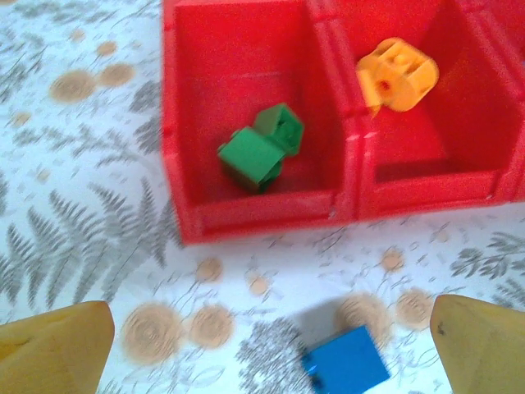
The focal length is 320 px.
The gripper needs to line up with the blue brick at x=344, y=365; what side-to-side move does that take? Looks like 4.4 centimeters to the right.
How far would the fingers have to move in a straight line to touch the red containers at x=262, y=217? 12.5 centimeters, roughly.
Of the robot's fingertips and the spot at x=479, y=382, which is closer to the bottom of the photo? The spot at x=479, y=382 is nearer the bottom of the photo than the robot's fingertips.
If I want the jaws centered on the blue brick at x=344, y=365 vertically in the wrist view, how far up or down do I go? It's 9.9 centimeters down.
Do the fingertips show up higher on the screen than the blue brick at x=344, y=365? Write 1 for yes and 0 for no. 1.
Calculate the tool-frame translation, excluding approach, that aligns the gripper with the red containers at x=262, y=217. Move the gripper 0.4 centimeters to the left and 3.5 centimeters down.
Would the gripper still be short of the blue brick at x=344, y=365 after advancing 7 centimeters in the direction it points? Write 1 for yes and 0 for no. 0
